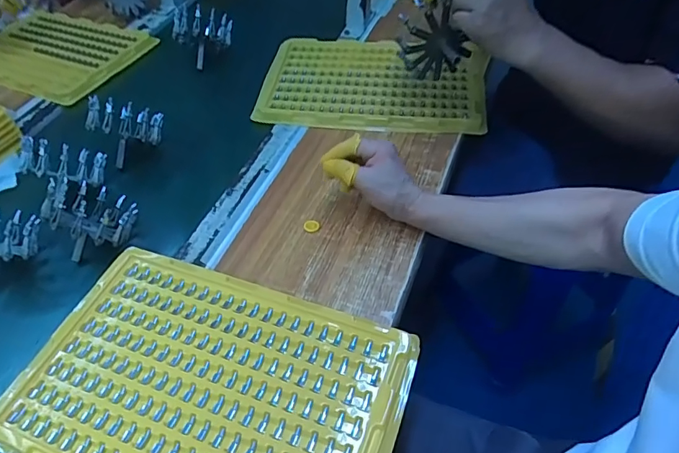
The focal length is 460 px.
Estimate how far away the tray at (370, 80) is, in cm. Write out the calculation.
Edges: (260, 89), (486, 94)
Actual size ≈ 38.6 cm
Size in the image = √((486 − 260)² + (94 − 89)²) = 226 px
Depth = focal length × actual size ÷ size in the image = 460 × 38.6 ÷ 226 = 78.6 cm
